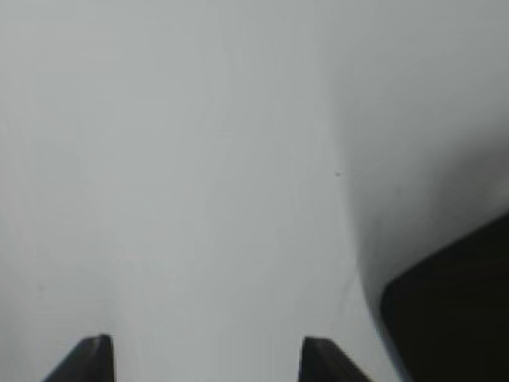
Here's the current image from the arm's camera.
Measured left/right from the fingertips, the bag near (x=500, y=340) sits 117 millimeters right.
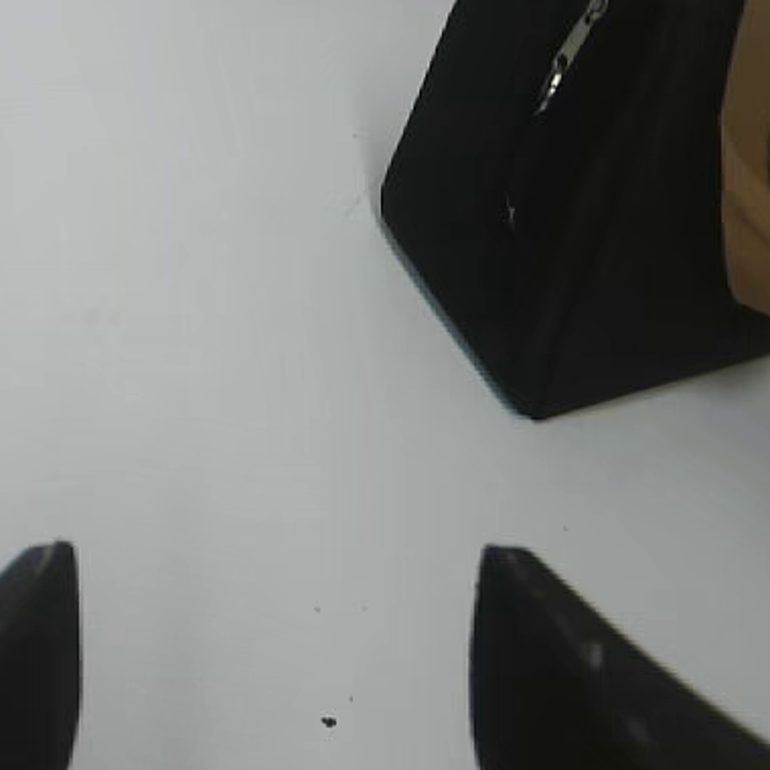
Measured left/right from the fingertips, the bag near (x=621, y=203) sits 128 millimeters right.
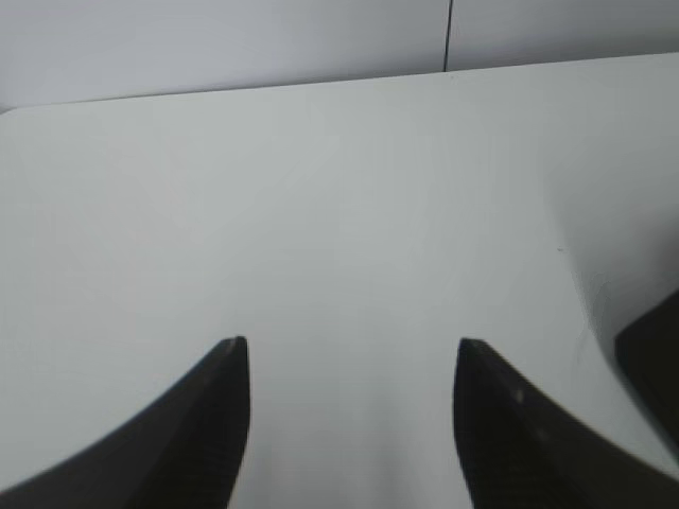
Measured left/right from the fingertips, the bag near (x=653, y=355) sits 144 millimeters right.
